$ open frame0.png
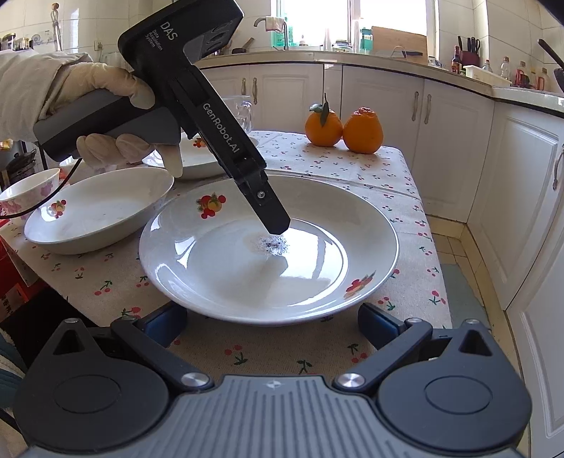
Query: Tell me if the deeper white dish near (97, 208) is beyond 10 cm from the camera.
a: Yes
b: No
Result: a
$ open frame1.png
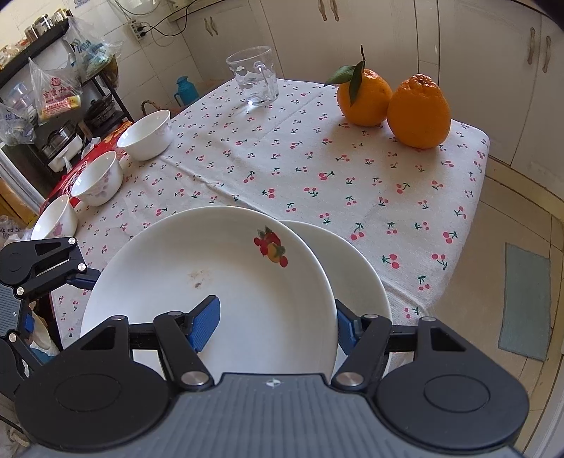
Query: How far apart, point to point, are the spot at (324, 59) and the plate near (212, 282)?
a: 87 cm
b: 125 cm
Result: b
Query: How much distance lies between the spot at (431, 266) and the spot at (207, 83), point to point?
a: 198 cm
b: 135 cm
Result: a
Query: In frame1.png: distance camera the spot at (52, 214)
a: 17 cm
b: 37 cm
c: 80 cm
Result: b
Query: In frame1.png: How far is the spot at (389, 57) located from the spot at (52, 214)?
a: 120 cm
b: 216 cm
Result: a
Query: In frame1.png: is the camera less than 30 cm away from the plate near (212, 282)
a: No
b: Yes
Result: b
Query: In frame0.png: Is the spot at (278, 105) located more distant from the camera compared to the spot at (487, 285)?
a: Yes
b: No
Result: a
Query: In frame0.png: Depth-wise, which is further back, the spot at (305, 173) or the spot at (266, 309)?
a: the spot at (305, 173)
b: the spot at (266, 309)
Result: a
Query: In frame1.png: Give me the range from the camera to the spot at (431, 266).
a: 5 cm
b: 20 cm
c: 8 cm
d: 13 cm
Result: b
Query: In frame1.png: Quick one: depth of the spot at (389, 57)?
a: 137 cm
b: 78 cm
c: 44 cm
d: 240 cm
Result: b
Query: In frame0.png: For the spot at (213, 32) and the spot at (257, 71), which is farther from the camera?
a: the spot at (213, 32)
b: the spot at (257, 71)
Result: b
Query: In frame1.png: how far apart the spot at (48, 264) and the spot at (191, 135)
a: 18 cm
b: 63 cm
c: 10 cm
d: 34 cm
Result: d
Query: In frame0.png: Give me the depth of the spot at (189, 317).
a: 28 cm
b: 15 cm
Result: b
